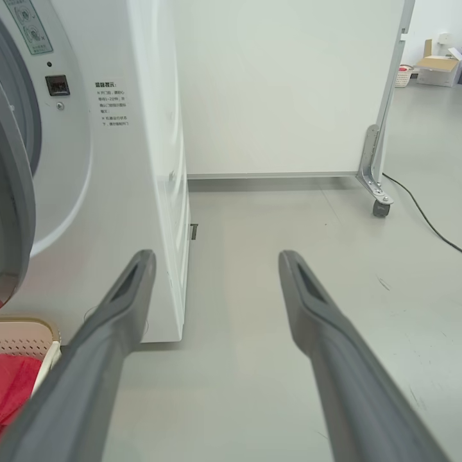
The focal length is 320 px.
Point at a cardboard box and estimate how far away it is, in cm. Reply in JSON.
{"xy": [439, 68], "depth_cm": 245.4}
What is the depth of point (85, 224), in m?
0.407
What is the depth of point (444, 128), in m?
1.587
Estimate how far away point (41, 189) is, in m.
0.398
